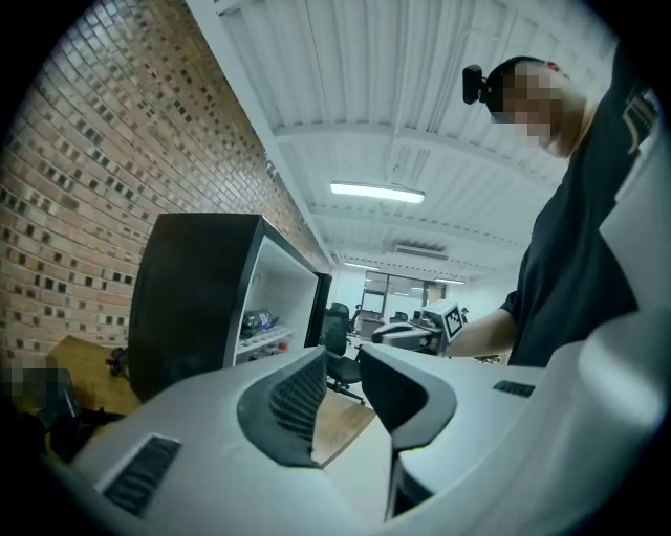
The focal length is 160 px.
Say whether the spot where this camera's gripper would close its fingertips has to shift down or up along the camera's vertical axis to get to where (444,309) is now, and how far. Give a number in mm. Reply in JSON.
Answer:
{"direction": "down", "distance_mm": 33}

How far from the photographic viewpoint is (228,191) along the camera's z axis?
45.41 inches

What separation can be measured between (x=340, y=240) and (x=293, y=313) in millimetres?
4084

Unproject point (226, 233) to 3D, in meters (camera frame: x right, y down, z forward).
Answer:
(-0.171, -0.050, 0.214)

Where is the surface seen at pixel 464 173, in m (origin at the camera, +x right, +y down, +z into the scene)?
(1.736, -1.271, 1.621)

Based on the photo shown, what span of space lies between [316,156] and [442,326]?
8.194ft

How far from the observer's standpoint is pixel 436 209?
2.539 metres

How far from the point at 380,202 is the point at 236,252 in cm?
289.0

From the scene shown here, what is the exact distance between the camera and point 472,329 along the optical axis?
265 mm

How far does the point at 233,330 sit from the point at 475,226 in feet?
12.927

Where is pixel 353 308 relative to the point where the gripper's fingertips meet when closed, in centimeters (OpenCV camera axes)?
(49.4, 121.8, 456.5)

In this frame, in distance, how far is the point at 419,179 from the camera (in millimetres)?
2007

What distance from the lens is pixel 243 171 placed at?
126.0cm

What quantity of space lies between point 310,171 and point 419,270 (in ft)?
13.715

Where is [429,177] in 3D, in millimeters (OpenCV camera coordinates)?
(1324, -1285, 1917)

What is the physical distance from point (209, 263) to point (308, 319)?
433 mm

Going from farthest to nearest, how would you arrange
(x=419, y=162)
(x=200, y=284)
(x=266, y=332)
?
1. (x=419, y=162)
2. (x=266, y=332)
3. (x=200, y=284)

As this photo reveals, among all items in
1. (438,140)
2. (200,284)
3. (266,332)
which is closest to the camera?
(200,284)

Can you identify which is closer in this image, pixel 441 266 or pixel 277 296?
pixel 277 296

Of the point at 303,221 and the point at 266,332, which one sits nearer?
the point at 266,332

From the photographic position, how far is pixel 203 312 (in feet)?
0.614

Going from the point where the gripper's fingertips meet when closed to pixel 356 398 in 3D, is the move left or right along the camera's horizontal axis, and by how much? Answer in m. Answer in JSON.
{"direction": "right", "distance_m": 0.272}

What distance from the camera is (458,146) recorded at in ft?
3.947

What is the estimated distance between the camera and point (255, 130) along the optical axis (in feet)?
3.935

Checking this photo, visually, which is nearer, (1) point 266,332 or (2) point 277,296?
(1) point 266,332

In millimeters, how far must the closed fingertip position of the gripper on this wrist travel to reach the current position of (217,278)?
205

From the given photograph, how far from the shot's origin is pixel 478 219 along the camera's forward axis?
237.0cm
